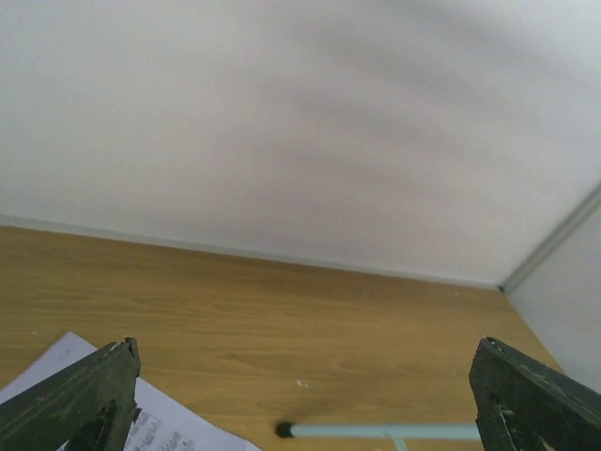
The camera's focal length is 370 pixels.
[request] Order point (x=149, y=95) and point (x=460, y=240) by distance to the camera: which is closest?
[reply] The closer one is point (x=149, y=95).
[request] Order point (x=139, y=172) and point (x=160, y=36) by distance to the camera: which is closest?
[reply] The closer one is point (x=160, y=36).
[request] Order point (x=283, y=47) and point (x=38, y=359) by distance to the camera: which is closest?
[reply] The closer one is point (x=38, y=359).
